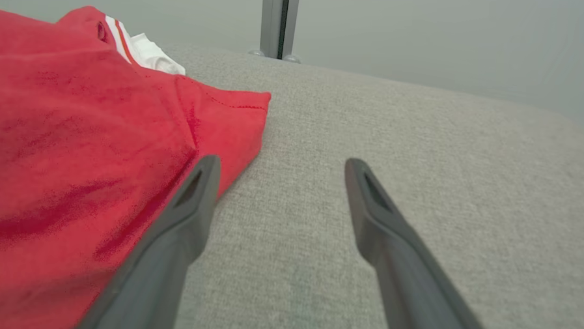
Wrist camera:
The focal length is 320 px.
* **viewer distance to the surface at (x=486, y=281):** 0.153 m
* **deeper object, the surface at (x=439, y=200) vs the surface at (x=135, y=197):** The surface at (x=439, y=200)
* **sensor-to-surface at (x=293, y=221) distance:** 0.161 m
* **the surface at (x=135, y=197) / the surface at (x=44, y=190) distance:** 0.030 m
